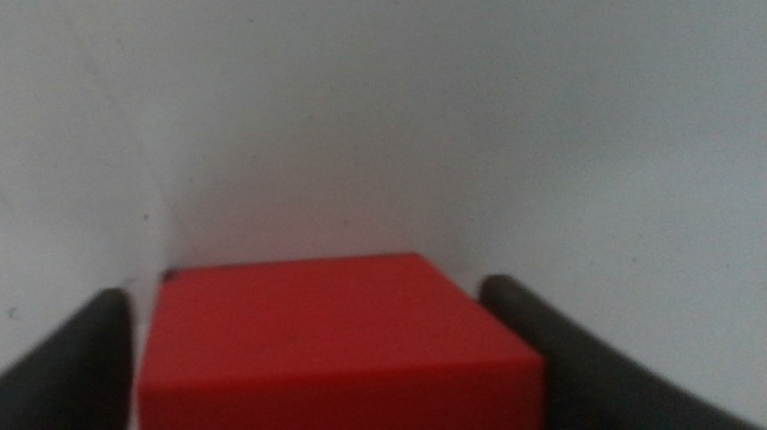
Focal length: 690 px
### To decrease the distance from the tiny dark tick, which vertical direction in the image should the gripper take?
Up

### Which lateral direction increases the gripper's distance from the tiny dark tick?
Right

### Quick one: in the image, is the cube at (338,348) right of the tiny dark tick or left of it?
Right

